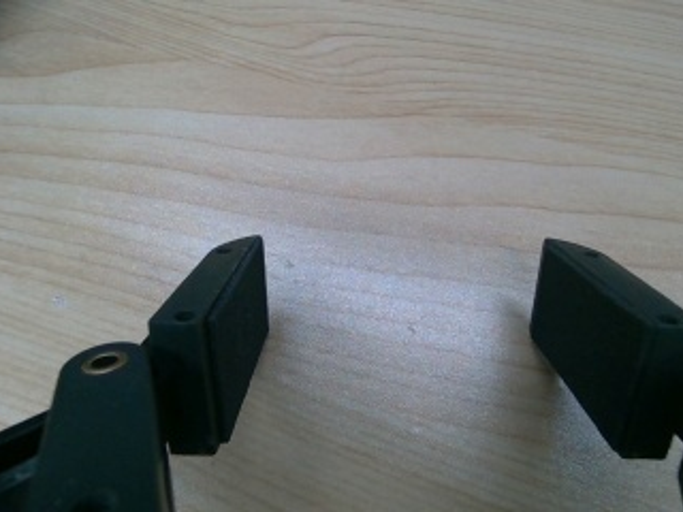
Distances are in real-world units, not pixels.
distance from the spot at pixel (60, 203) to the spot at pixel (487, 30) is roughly 14.6cm
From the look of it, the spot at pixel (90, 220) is 12.5cm from the camera.
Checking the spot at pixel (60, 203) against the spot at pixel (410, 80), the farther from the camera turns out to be the spot at pixel (410, 80).
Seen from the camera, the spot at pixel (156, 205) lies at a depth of 12.7cm.
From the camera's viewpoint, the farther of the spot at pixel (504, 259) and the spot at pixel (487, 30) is the spot at pixel (487, 30).
